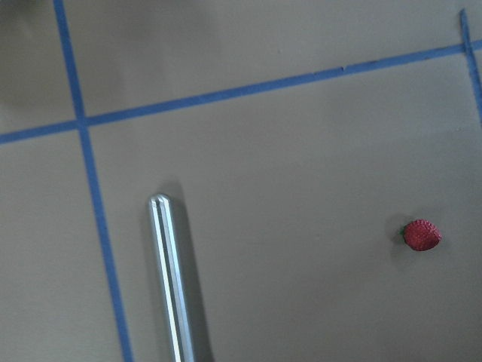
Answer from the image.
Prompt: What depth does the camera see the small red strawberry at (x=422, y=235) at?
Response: 0.332 m

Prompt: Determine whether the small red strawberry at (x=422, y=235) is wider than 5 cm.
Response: no

